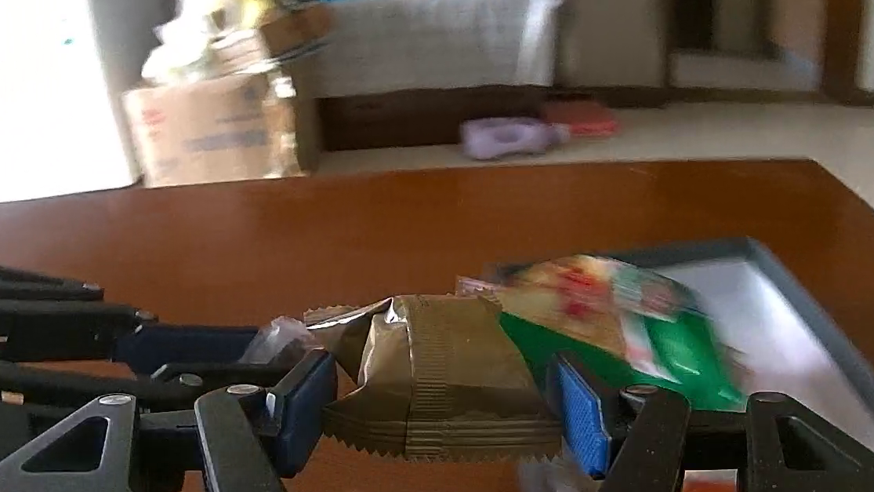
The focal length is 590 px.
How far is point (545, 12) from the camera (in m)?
1.666
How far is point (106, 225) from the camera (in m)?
0.530
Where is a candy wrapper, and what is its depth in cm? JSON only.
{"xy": [443, 380], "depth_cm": 12.3}
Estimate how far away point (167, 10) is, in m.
2.024
